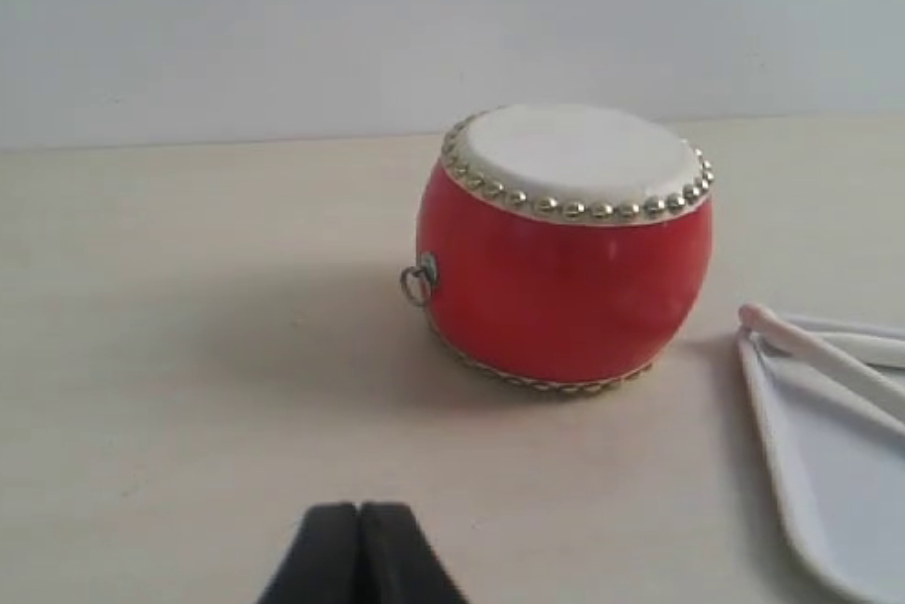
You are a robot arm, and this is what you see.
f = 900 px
1. Grasp planning: width of the drum?
around 13.2 cm
